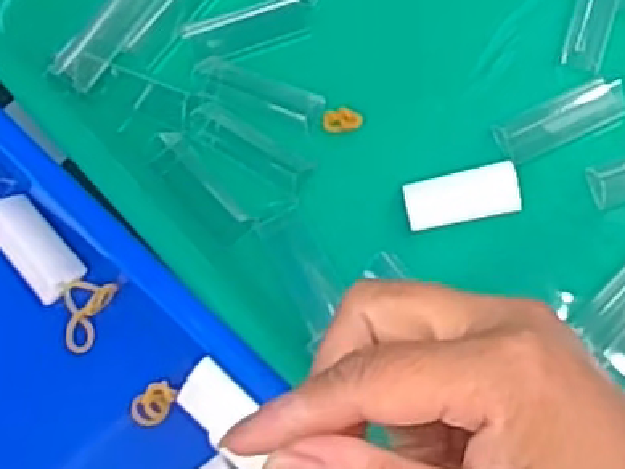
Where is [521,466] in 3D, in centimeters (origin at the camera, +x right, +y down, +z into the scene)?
(5.0, 5.6, 23.8)

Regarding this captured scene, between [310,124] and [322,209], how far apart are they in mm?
37

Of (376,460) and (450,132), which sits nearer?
(376,460)

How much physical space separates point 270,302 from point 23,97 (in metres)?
0.142

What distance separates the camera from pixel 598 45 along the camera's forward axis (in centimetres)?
40.4

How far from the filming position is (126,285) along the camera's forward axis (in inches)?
15.75

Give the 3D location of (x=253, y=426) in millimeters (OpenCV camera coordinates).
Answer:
(-15, 50, 263)

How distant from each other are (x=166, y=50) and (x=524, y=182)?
16.6cm

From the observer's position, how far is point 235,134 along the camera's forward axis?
417 mm

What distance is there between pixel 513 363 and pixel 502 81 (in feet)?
0.660

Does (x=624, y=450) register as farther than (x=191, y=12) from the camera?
No

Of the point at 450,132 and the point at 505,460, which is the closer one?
the point at 505,460

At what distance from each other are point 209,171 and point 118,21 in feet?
0.258

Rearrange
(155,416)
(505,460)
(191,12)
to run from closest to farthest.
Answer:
(505,460) < (155,416) < (191,12)

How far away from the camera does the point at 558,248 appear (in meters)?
0.390

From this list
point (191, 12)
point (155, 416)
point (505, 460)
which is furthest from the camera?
point (191, 12)

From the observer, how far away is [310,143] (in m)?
0.413

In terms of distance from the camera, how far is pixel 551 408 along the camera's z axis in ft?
0.767

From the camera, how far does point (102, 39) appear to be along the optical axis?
0.426m

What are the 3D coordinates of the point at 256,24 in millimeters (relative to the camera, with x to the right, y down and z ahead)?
(-25, -93, 435)

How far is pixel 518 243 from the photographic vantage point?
1.282 feet

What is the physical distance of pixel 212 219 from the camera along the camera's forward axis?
404 mm

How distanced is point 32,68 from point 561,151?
227mm
